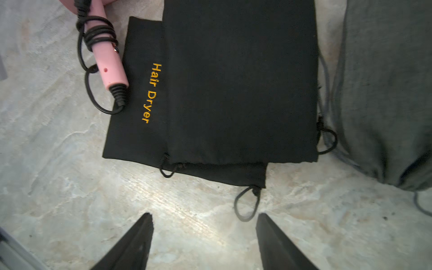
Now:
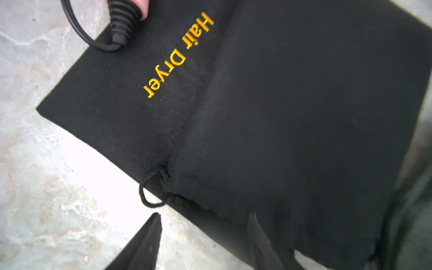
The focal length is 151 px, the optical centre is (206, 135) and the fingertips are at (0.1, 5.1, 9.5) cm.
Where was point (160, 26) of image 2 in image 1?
[137, 84]
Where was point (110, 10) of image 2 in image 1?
[112, 93]
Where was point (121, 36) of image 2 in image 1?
[121, 101]
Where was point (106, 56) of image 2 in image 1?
[120, 114]
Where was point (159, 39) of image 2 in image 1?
[139, 90]
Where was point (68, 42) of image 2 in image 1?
[102, 118]
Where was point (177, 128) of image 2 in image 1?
[165, 132]
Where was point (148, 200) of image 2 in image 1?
[167, 174]
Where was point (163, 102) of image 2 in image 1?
[155, 121]
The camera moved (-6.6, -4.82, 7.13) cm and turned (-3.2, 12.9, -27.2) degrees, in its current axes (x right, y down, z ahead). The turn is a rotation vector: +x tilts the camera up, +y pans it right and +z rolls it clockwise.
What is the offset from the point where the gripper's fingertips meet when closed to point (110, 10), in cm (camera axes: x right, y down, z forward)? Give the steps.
Same point in image 1: (112, 93)
Lens distortion: small, but non-square pixels can throw off triangulation
Depth by eye: about 11.2 cm
Right of the camera: about -7.1 cm
Down from the camera: about -8.7 cm
Offset = (right, down, depth) - fingertips = (-7.1, -8.7, 11.2) - (0.1, 5.1, 9.5) = (-7.2, -13.8, 1.7) cm
Would the fingertips close on that exact spot? no
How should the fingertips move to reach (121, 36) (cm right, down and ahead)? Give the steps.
Same point in image 1: (121, 101)
Lens distortion: small
With the camera's turn undone = (121, 101) rotated by (3.2, -12.9, 27.2) degrees = (101, 35)
Shift in x = 101 - 121 = -20 px
Pixels from centre = 101 - 206 = -105 px
Depth = (focal length * move right - pixels from centre * move ahead) / shift = (151 * (-6.6) - (-105) * 7.13) / (-20) = (-996.6 - (-748.65)) / (-20) = -247.95 / (-20) = 12.4 cm
Right of the camera: about -6.9 cm
Down from the camera: about -7.5 cm
Offset = (right, down, depth) - fingertips = (-6.9, -7.5, 12.4) - (0.1, 5.1, 9.5) = (-7.0, -12.6, 2.9) cm
Would the fingertips close on that exact spot? no
